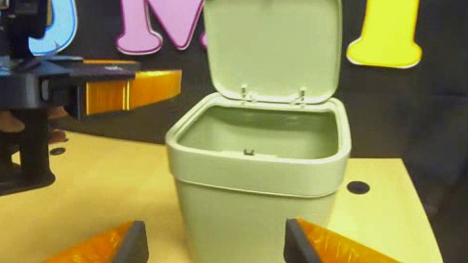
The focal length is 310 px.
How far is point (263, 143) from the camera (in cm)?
48.3
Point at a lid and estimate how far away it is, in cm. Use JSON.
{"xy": [270, 16], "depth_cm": 38.7}
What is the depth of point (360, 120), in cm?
61.3
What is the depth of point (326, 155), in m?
0.433
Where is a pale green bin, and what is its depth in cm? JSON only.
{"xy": [257, 144], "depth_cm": 48.7}
